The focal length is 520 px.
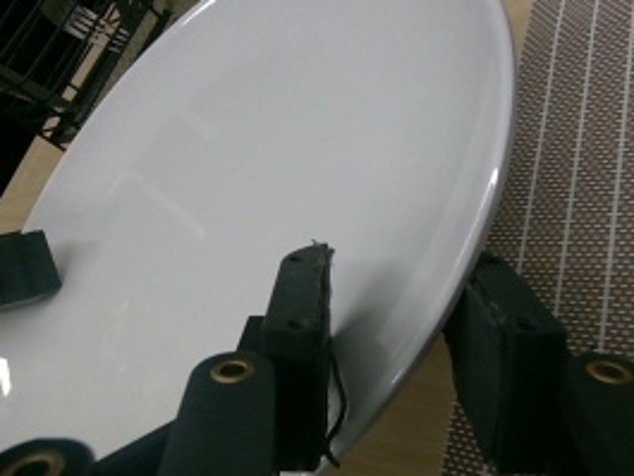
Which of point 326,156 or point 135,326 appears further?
point 135,326

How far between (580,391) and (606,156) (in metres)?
0.12

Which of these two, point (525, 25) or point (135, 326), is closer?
point (135, 326)

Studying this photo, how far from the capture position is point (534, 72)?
0.627 ft

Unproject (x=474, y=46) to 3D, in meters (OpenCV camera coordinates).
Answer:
(0.031, -0.038, 0.102)

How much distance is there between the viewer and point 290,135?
16.8 centimetres

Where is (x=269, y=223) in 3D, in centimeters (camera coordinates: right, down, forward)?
(-1.4, -0.4, 16.0)

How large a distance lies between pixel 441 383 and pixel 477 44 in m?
0.10

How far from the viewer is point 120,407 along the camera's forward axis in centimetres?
15.5

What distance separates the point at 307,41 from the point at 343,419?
13.2 cm

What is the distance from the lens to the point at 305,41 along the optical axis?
0.574ft

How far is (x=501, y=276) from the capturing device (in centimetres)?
8.2

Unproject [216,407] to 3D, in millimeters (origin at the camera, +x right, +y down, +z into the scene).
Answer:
(-12, 20, 61)

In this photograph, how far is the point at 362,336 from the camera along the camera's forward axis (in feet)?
0.30

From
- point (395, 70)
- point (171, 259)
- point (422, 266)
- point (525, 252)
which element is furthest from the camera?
point (171, 259)

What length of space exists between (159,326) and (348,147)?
85 mm

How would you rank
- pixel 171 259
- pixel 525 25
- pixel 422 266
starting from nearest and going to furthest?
1. pixel 422 266
2. pixel 171 259
3. pixel 525 25

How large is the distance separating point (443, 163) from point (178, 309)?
0.10 meters

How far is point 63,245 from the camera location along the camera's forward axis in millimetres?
214

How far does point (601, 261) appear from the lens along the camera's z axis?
0.14 meters

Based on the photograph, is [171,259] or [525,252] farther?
[171,259]

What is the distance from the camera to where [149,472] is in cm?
6.3
